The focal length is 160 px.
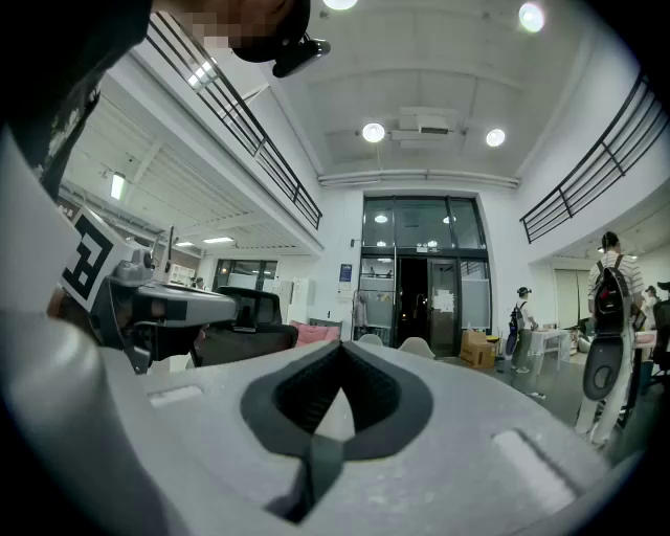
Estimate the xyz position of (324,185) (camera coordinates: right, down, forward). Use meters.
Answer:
(-0.484, -2.562, 4.857)

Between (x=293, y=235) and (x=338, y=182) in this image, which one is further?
(x=338, y=182)

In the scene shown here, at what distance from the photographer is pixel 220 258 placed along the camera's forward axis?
18.625ft

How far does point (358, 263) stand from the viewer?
4093 mm

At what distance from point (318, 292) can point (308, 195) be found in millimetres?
2553

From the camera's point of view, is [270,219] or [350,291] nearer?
[270,219]

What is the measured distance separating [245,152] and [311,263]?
3.125 metres

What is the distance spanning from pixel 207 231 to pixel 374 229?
451.7cm

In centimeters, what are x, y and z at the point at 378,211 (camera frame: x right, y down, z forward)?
(122.1, -160.4, 466.5)

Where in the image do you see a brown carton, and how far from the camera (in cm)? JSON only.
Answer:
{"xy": [475, 347], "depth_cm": 250.2}

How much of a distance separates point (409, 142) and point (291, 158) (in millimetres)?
3100

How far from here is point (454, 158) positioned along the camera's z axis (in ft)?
12.355

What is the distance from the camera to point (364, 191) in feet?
15.186

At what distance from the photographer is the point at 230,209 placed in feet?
9.036

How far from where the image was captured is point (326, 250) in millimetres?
4393

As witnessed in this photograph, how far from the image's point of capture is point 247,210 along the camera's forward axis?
2.775 metres

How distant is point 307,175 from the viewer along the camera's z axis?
4006 millimetres

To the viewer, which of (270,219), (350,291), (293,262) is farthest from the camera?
(293,262)
